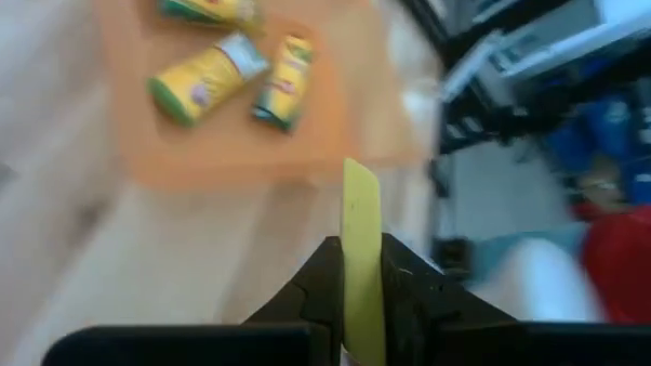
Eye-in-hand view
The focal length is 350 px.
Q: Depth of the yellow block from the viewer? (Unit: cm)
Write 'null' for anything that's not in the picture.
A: about 9.1 cm
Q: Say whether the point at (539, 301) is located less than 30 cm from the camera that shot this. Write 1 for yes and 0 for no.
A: 1
